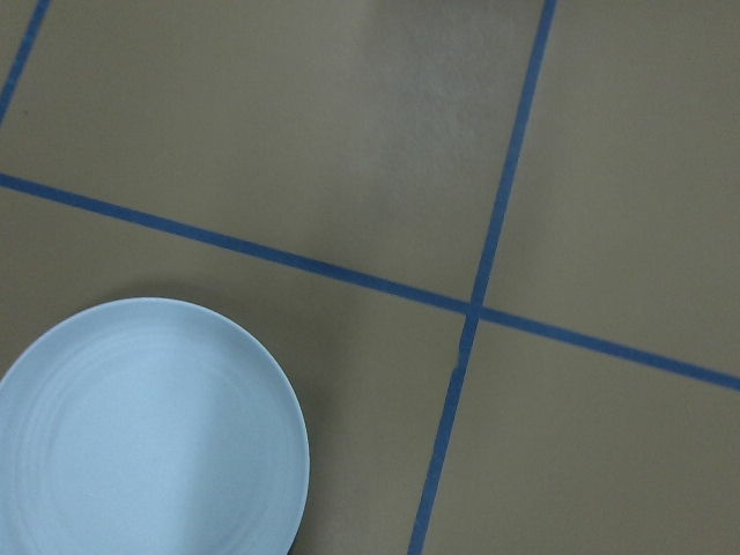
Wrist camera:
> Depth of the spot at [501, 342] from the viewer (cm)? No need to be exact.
I'd estimate 41 centimeters.
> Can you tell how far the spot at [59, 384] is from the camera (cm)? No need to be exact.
39 centimeters or so.
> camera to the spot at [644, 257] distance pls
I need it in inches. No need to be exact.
The depth is 17 inches.
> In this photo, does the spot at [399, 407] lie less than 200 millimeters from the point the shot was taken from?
No
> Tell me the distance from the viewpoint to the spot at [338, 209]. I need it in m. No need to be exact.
That's 0.42 meters.
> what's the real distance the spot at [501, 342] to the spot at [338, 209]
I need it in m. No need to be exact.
Around 0.16 meters, point to point.
